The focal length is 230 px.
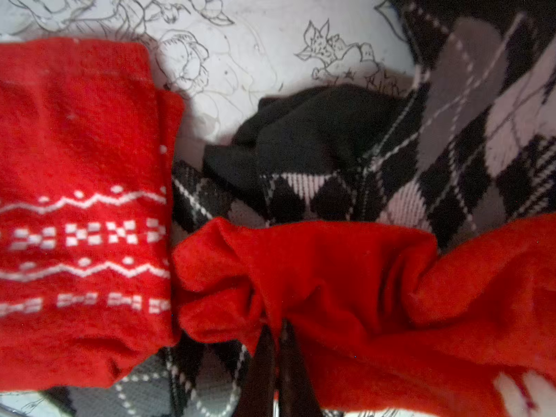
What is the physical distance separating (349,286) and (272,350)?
0.04m

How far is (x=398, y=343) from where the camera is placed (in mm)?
88

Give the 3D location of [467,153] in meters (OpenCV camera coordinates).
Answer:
(0.075, -0.021, 0.093)

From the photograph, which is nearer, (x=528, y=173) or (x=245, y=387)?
(x=245, y=387)

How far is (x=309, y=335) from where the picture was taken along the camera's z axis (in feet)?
0.28

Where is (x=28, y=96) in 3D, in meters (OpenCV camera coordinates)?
(-0.098, -0.041, 0.089)

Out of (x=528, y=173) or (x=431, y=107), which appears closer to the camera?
(x=431, y=107)

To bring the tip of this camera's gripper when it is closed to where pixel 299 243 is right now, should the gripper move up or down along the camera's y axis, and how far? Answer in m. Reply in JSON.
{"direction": "up", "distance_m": 0.037}

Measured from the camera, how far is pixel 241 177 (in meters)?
0.10

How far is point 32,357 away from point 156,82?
0.11m

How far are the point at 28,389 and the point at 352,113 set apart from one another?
142 millimetres

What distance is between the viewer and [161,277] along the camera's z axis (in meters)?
0.09

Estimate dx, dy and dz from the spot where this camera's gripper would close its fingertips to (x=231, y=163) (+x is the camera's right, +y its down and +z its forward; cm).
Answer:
(-1.9, -6.6, 0.0)

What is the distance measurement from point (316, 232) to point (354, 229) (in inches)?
0.55

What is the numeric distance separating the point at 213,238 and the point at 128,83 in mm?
69

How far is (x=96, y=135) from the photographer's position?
0.289 feet

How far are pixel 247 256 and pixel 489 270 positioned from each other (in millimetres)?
86

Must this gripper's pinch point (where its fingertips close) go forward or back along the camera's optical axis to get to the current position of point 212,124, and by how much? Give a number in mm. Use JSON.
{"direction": "forward", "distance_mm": 18}

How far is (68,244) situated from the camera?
88 millimetres

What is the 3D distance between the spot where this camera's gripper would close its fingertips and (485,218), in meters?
0.10

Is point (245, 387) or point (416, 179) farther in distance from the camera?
point (416, 179)

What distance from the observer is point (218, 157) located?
3.94 inches

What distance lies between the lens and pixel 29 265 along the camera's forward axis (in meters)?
0.08

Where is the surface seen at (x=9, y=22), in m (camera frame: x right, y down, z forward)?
(-0.126, -0.082, 0.107)

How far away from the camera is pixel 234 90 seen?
11.0cm
